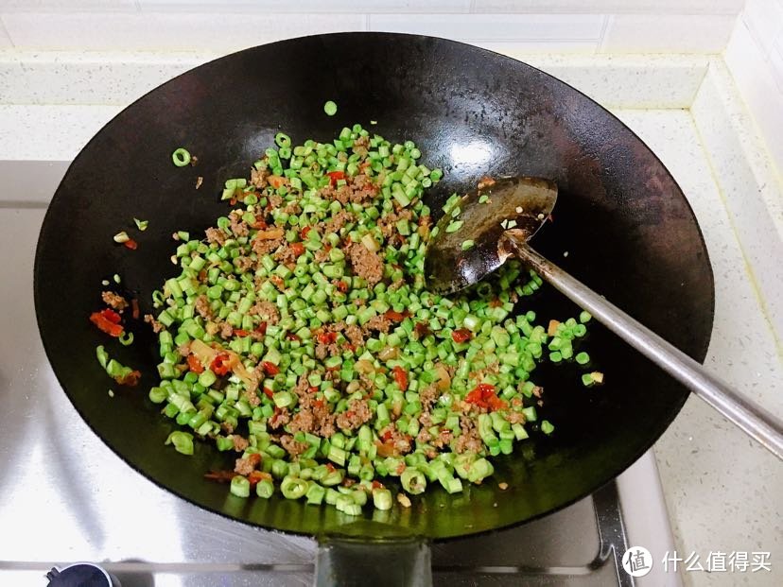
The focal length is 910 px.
Prompt: will need to grip the stir-fried dish located at column 340, row 336, how wide is it
(A) 11.9 centimeters (B) 3.2 centimeters (C) 23.0 centimeters (D) 6.2 centimeters
Response: C

Prompt: How much is the distance from the stir-fried dish located at column 340, row 336 to the wok handle located at column 373, row 561?
(A) 13.6 centimeters (B) 6.7 centimeters
Response: A

Prompt: Is the wok handle located at column 373, row 561 nearer to the camera than the stir-fried dish located at column 340, row 336, or the other way round?
(A) the wok handle (B) the stir-fried dish
Response: A

